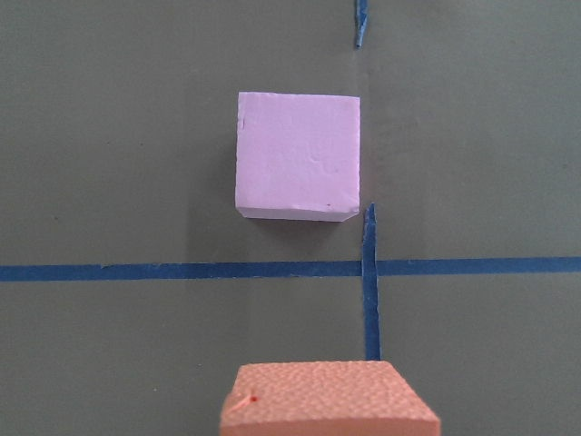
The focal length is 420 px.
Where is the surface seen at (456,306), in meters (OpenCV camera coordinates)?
(0.105, 0.055, 0.268)

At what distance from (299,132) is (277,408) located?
0.14 meters

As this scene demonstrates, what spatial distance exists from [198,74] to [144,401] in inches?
8.18

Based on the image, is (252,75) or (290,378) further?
(252,75)

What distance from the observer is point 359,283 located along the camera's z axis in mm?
267

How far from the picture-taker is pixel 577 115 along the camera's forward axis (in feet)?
0.92

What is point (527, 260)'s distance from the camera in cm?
27.2

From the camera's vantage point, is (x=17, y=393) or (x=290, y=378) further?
(x=17, y=393)

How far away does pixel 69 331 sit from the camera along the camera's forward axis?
25.8 centimetres

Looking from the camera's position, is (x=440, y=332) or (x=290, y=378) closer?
(x=290, y=378)

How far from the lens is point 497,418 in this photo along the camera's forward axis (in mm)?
263

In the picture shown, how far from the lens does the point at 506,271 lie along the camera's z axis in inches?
10.67

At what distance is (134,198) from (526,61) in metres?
0.27

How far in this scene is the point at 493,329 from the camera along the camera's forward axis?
268mm

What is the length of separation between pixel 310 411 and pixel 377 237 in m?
0.16

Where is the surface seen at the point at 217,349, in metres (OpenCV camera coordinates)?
(-0.045, 0.080, 0.260)

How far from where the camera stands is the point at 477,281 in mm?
270

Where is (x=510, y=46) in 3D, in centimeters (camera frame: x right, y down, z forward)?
(14.9, -11.7, 28.4)

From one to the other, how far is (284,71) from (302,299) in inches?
5.84

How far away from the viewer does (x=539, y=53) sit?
0.28 m

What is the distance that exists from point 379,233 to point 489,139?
98mm
